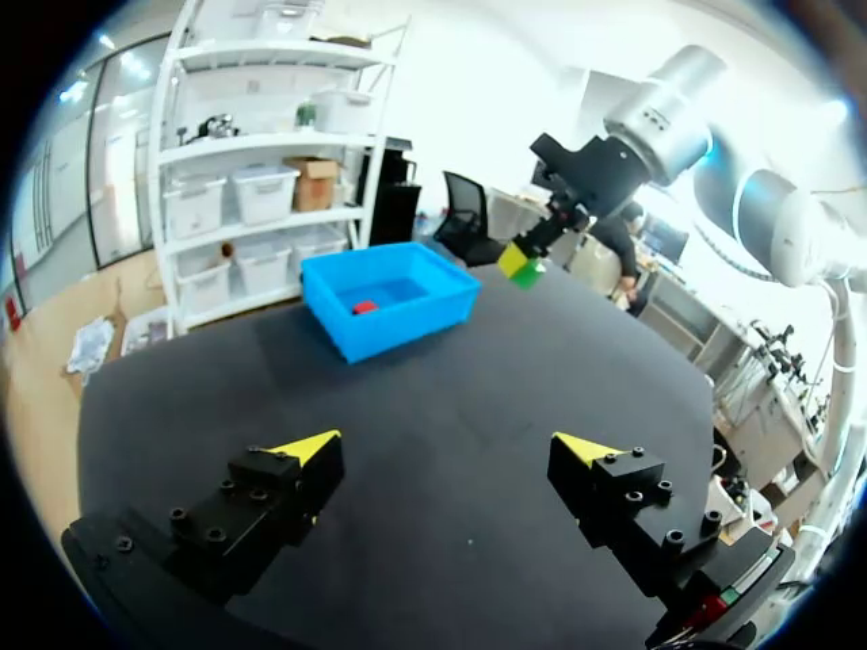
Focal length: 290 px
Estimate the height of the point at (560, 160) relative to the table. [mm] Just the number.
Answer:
281
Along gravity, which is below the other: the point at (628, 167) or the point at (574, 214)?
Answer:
point at (574, 214)
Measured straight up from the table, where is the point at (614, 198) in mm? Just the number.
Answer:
268
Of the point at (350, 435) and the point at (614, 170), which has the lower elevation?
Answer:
point at (350, 435)
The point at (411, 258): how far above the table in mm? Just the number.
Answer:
45
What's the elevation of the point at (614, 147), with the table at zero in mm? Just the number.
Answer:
316
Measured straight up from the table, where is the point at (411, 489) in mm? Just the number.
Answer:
0
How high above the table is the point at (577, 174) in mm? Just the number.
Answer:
274
